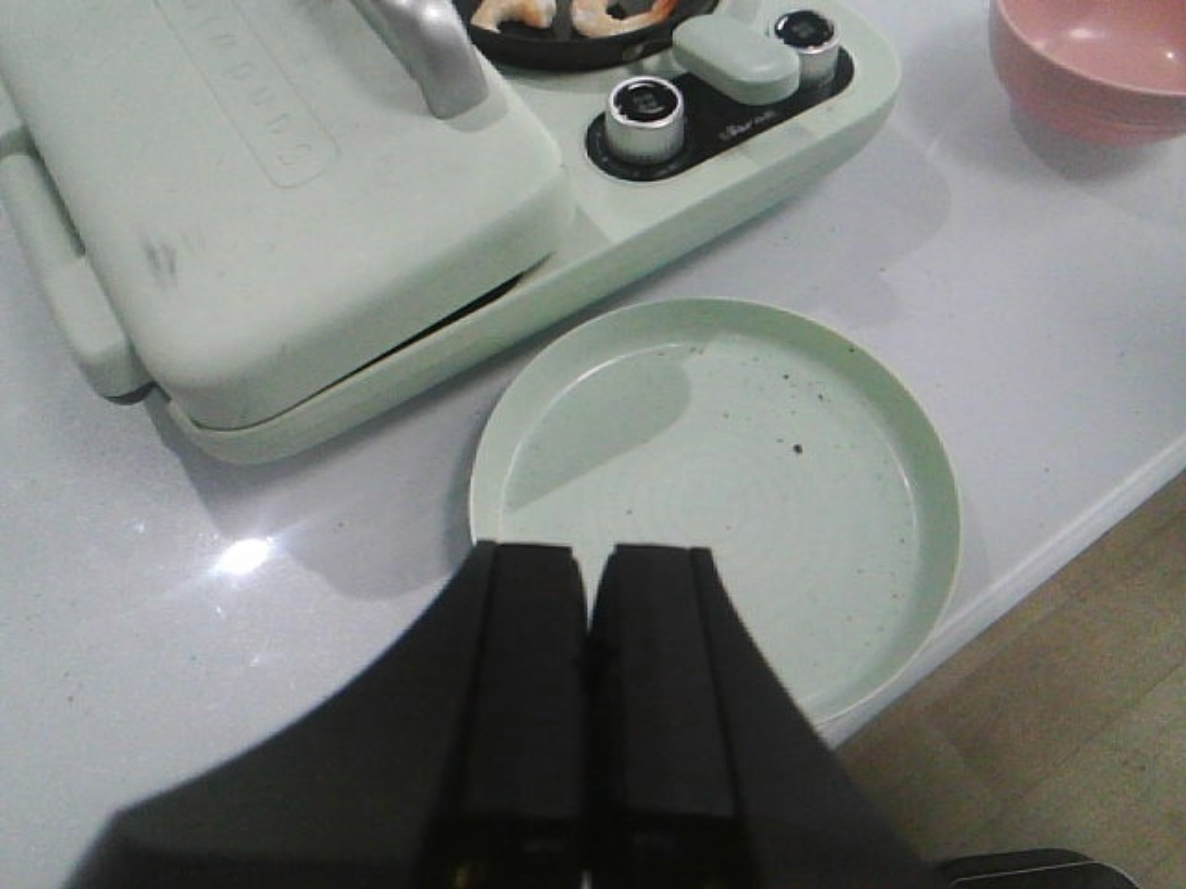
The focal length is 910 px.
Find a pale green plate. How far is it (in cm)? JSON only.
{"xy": [731, 426], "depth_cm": 37.9}
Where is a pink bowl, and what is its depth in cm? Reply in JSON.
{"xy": [1109, 91], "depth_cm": 41.3}
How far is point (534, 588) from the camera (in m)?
0.104
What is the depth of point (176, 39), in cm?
36.3
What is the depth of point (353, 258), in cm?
31.0
